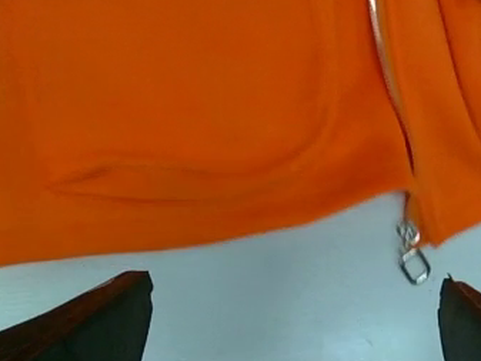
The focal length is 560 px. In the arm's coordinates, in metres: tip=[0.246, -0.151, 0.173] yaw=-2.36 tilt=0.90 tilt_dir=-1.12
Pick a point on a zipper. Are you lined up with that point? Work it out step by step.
Zipper: at (414, 263)
Going straight down, the gripper lands at: (192, 244)
Offset right in the image ~ 0.141 m
Offset up in the image ~ -0.016 m
Image right, in the arm's axes = (cos(yaw), sin(yaw)) = (cos(-2.36), sin(-2.36)) = (-0.710, -0.704)
Image up, in the arm's axes = (-sin(yaw), cos(yaw)) = (0.704, -0.710)
Move = offset right * image right + offset up * image up = 0.141 * (-0.710, -0.704) + (-0.016) * (0.704, -0.710) = (-0.111, -0.088) m
Goal = tip + move = (0.246, -0.151) + (-0.111, -0.088) = (0.135, -0.239) m
Distance to move = sqrt((-0.111)**2 + (-0.088)**2) = 0.142 m
Lined up (within 0.02 m)? 0.142 >= 0.02, so no
